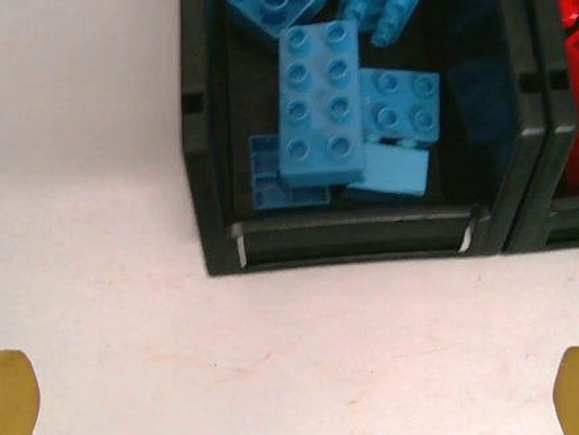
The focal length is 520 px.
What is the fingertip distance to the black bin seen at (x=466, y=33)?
16 cm
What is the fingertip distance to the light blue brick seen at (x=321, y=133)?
12 cm
